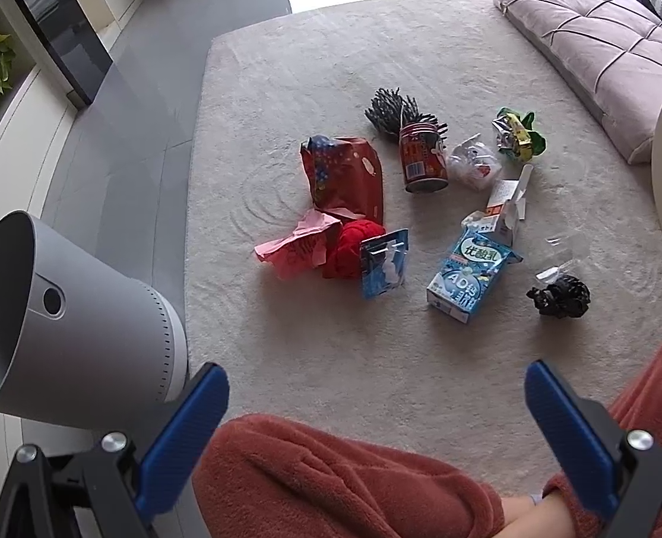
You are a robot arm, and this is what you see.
What's the depth to the spot at 541,75? In centimeters, please. Tell me briefly.
That's 59.4 cm.
Which is nearest the camera out of the spot at 538,406 and the spot at 589,266? Tell me briefly.
the spot at 538,406
Range to the spot at 516,99? In centimeters, please. Tell me briefly.
I'd estimate 57.5 cm.
I wonder if the spot at 137,246 is further away from the camera than the spot at 511,187. Yes or no?
Yes.
How far into the scene is the spot at 314,145, counting from the camera? In centimeters, please. Tell me briefly.
About 48.7 cm.
distance from the spot at 538,406 to the spot at 516,99? In centimeters, please. Tell me briefly.
Around 67.0 cm, point to point.
